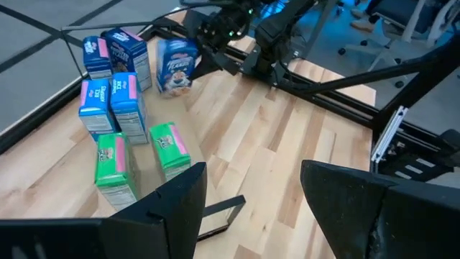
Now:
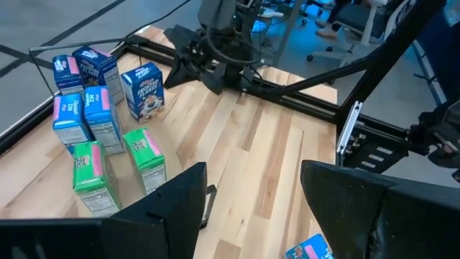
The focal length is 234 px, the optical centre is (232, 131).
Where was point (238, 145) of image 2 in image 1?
[265, 144]
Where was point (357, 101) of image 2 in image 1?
[402, 107]
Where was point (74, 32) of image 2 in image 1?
[104, 11]
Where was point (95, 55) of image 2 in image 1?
[126, 38]
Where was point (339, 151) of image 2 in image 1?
[374, 159]
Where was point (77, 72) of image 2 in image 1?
[106, 55]
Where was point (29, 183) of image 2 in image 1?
[53, 166]
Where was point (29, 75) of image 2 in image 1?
[59, 52]
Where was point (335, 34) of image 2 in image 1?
[372, 26]
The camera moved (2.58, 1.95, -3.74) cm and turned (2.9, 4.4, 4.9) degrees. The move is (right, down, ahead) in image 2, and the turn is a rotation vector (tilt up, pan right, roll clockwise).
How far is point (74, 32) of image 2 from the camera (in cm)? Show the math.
Match in image 1: (104, 11)
Lens distortion: small
With the camera's turn undone = (104, 11) rotated by (-2.9, -4.4, -4.9) degrees = (73, 33)
Parallax in x = 73 − 74 = -1 px, too small to triangulate
Depth ≈ 212.5 cm
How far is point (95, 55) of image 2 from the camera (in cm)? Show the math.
Match in image 1: (126, 38)
Lens distortion: small
With the camera's turn undone = (126, 38) rotated by (-2.9, -4.4, -4.9) degrees = (98, 58)
Parallax in x = 98 − 95 = 3 px, too small to triangulate
Depth ≈ 48.5 cm
